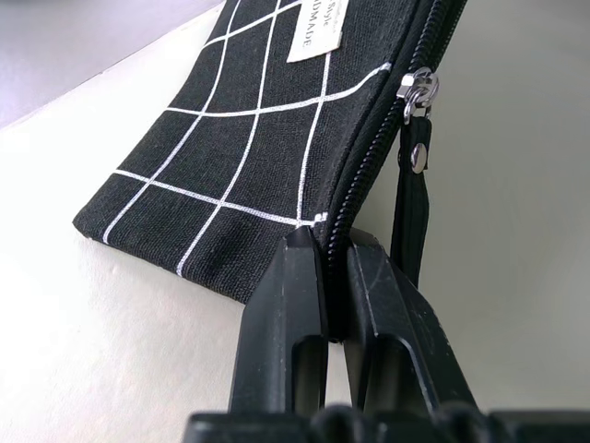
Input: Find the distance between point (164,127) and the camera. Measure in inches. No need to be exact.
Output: roughly 7 in
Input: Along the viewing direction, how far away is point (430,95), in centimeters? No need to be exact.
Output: roughly 8 cm
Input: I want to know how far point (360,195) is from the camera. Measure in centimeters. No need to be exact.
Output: roughly 8 cm
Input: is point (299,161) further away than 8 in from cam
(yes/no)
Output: no
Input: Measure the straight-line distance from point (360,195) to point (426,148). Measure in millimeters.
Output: roughly 21 mm
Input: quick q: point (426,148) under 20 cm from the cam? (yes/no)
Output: yes
